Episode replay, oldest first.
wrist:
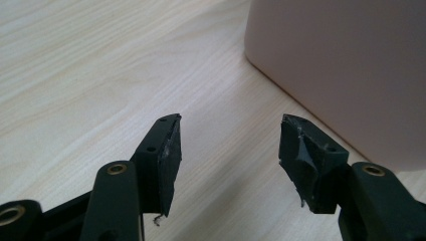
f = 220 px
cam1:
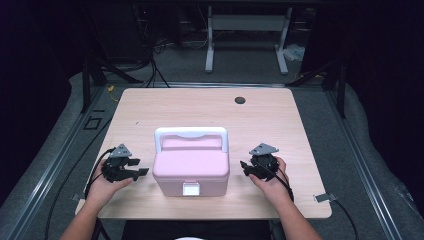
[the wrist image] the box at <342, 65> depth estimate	120 millimeters
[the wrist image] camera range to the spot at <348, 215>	69 millimeters
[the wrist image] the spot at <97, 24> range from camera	191 millimeters
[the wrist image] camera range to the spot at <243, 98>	167 millimeters
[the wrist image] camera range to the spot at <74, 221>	65 millimeters
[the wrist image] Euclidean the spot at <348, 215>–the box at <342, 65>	84 millimeters
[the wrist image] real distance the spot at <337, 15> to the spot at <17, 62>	225 millimeters
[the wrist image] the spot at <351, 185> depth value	68 millimeters
